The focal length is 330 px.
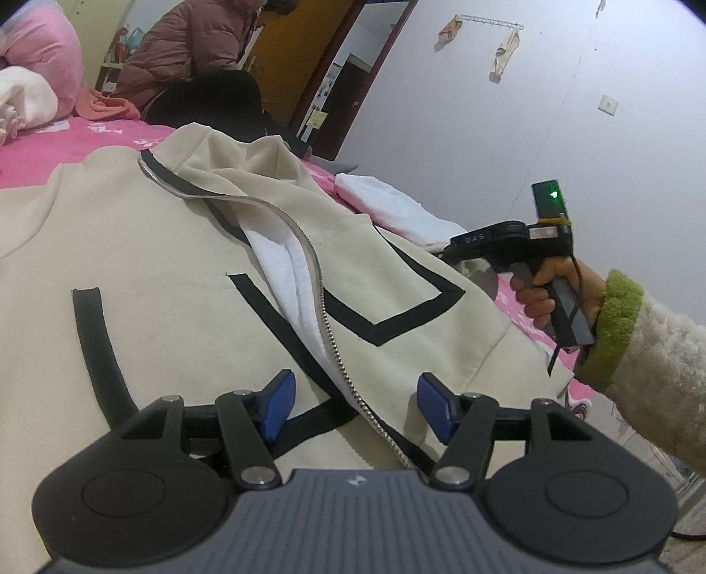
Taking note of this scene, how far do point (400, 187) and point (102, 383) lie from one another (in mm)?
1794

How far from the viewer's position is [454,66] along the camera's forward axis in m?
1.43

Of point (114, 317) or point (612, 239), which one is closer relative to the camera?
point (114, 317)

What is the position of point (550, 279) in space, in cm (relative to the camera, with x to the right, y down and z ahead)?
(20.4, -2.3, 30.4)

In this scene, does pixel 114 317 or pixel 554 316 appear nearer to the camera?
pixel 114 317

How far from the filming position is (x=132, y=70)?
59.9 cm

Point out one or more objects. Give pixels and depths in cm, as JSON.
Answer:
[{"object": "cream jacket", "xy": [176, 273], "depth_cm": 17.4}]

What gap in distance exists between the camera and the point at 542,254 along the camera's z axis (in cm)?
30.5

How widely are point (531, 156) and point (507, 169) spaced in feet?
0.43

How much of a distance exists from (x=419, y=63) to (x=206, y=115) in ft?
4.91

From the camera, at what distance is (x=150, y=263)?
168 mm

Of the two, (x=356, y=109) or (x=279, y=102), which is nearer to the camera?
(x=356, y=109)

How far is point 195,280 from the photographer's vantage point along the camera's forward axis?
177 millimetres

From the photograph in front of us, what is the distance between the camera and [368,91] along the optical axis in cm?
187.1

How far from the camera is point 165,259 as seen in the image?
0.585 feet

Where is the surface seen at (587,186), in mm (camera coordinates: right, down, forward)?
(949, -474, 1049)

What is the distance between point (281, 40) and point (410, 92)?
3.905 feet

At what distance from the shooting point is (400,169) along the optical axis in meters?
1.72
